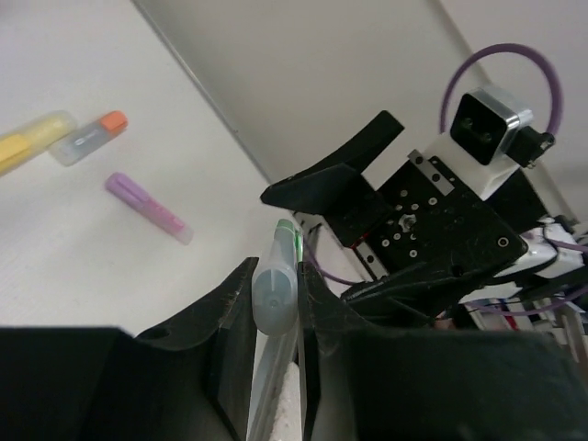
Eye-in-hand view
deeper object, the surface at (343,72) vs the surface at (377,136):
the surface at (343,72)
range the surface at (343,72) to the surface at (54,101):
510 millimeters
the surface at (297,105) camera distance:
752 millimeters
the surface at (440,289) camera distance:
227 millimeters
the surface at (270,116) distance from viewpoint:
773 millimeters
